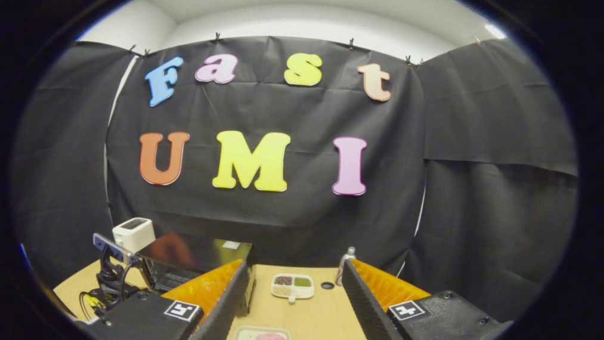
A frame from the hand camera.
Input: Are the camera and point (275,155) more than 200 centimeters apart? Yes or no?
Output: No
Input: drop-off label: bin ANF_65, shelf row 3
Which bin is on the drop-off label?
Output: The label says bin ANF_65.
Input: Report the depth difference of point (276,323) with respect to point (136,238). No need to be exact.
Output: -16 centimeters
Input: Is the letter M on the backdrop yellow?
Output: Yes, it's yellow.
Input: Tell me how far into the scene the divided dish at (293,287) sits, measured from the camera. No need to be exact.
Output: 57 centimeters
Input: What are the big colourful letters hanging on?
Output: They're hanging on a black cloth backdrop.
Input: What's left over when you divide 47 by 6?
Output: The remainder is 5, since 6 times 7 is 42.
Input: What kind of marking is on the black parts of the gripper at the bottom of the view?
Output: Each side has a square black-and-white fiducial-style tag.
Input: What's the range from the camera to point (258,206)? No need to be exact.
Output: 83 centimeters
